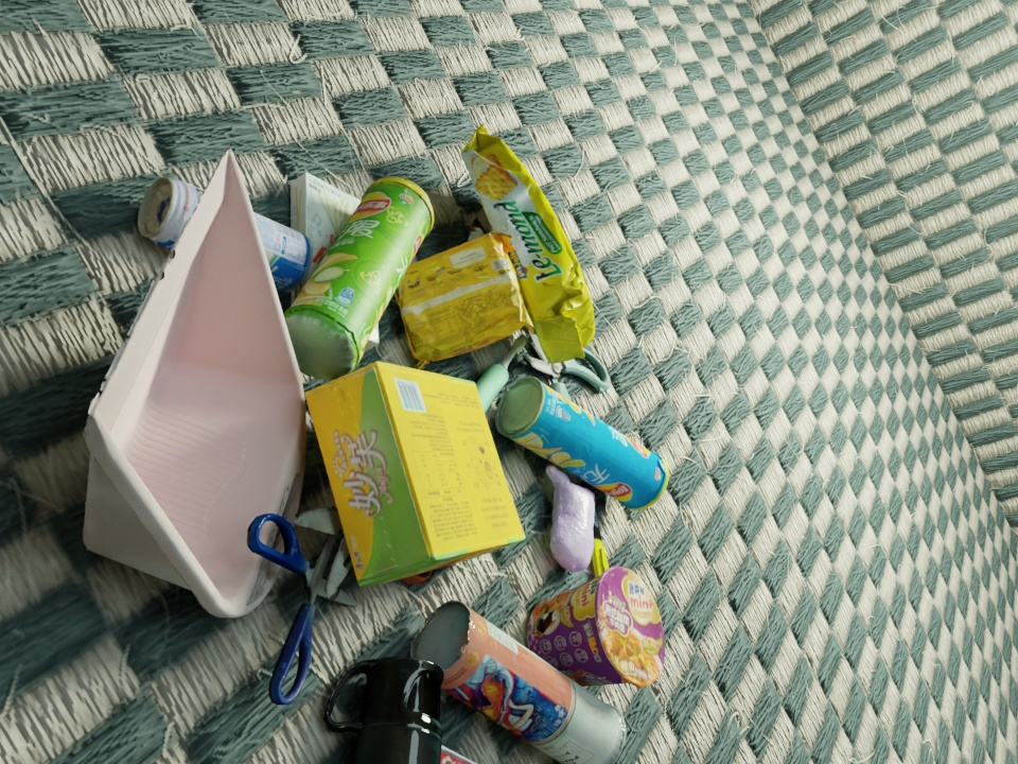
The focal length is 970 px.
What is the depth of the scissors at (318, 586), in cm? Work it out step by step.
Edges: (266, 513), (293, 701)
Actual size parallel to the image plane ≈ 13.9 cm
Size in pixels = √((293 - 266)² + (701 - 513)²) = 190 px
Distance from the camera = focal length · actual size / size in pixels = 970 · 13.9 / 190 = 71.0 cm
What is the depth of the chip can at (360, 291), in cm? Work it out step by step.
Edges: (408, 179), (303, 373)
Actual size parallel to the image plane ≈ 19.0 cm
Size in pixels = √((408 - 303)² + (373 - 179)²) = 221 px
Distance from the camera = focal length · actual size / size in pixels = 970 · 19.0 / 221 = 83.4 cm
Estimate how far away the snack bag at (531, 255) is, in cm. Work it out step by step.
Edges: (483, 126), (580, 357)
Actual size parallel to the image plane ≈ 27.3 cm
Size in pixels = √((580 - 483)² + (357 - 126)²) = 251 px
Distance from the camera = focal length · actual size / size in pixels = 970 · 27.3 / 251 = 105.5 cm
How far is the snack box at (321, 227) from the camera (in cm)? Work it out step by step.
Edges: (344, 190), (367, 348)
Actual size parallel to the image plane ≈ 14.7 cm
Size in pixels = √((367 - 344)² + (348 - 190)²) = 160 px
Distance from the camera = focal length · actual size / size in pixels = 970 · 14.7 / 160 = 89.1 cm
